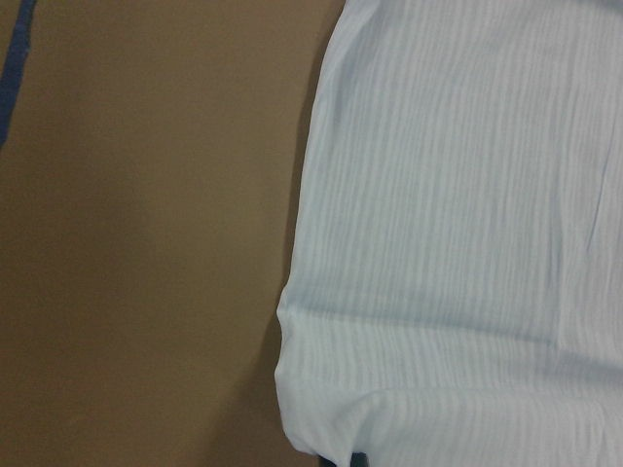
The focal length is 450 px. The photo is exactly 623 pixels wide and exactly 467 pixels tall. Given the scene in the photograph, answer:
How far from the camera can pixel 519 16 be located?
0.256 metres

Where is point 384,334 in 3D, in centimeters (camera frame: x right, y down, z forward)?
(3.8, 5.1, 23.3)

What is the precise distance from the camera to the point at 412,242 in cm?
23.8

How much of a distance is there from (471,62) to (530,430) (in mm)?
195

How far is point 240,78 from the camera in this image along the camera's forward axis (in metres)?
0.236

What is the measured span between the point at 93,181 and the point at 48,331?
0.075m

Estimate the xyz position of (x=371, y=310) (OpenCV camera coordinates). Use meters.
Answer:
(0.030, 0.038, 0.233)

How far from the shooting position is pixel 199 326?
224 mm

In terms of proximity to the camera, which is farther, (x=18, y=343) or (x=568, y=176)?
(x=568, y=176)

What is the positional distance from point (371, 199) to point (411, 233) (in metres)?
0.028

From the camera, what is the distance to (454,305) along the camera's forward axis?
0.238 metres

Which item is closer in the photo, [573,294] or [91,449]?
[91,449]

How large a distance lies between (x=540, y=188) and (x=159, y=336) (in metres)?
0.216

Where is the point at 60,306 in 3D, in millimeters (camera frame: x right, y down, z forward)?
(-121, 34, 217)

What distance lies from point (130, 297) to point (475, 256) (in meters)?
0.178

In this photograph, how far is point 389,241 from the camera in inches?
9.33

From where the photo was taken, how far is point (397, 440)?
192mm

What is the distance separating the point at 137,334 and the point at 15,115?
123 mm

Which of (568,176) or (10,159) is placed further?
(568,176)

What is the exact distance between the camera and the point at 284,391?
0.203 meters

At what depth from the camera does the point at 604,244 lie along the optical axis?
25.0 cm
